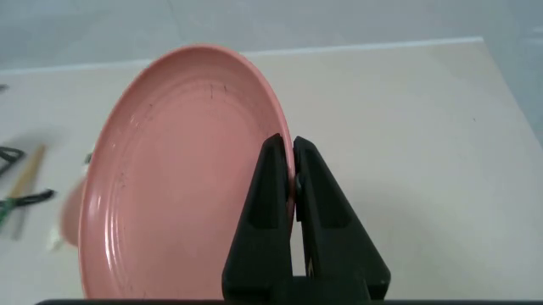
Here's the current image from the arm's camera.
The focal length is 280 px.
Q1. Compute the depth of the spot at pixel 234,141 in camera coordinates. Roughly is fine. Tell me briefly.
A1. Roughly 152 mm from the viewpoint.

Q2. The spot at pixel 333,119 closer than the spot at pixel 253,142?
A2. no

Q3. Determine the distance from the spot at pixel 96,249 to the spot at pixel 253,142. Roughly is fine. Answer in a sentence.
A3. I get 127 mm.

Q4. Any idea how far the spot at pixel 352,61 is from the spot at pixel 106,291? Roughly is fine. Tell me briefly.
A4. Approximately 528 mm.

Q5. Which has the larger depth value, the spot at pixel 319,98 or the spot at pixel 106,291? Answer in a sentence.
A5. The spot at pixel 319,98 is more distant.

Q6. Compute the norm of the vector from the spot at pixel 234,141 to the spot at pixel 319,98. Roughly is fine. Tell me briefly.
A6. Looks like 358 mm.

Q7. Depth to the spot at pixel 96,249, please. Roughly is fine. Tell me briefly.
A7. Around 177 mm.

